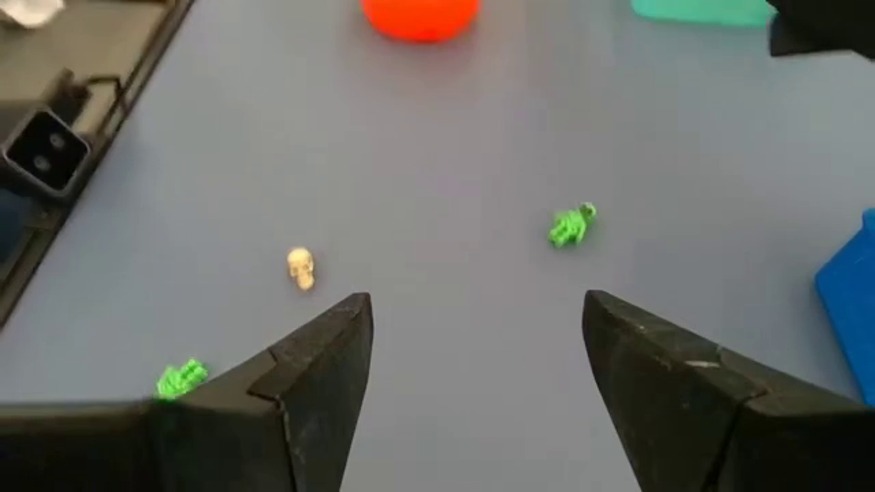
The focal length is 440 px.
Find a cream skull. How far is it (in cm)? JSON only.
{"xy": [298, 258], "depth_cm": 25.9}
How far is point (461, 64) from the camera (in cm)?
35.3
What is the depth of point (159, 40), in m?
0.371
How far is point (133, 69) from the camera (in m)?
0.353
